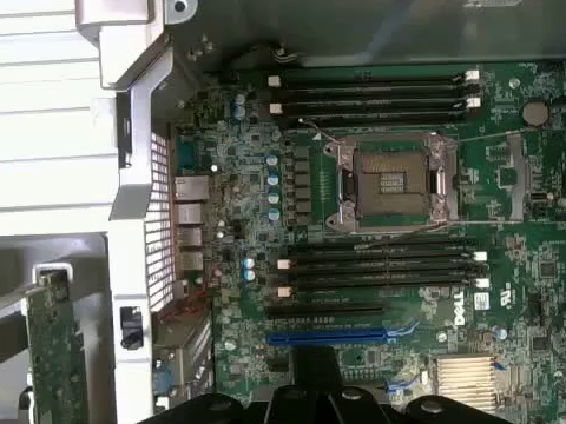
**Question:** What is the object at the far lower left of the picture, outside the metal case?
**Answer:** A green circuit board

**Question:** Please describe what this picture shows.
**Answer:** The picture shows an overhead view of a green computer motherboard inside a metal case, with a black gripper at the bottom edge and a separate circuit board at the lower left.

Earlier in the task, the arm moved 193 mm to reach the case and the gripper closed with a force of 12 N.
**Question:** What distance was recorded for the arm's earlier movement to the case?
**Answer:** The recorded movement was 193 mm.

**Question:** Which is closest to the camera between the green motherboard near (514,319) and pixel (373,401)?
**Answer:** pixel (373,401)

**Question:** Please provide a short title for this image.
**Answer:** Robotic gripper above an open computer

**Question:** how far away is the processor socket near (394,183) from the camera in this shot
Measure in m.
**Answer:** 0.359m

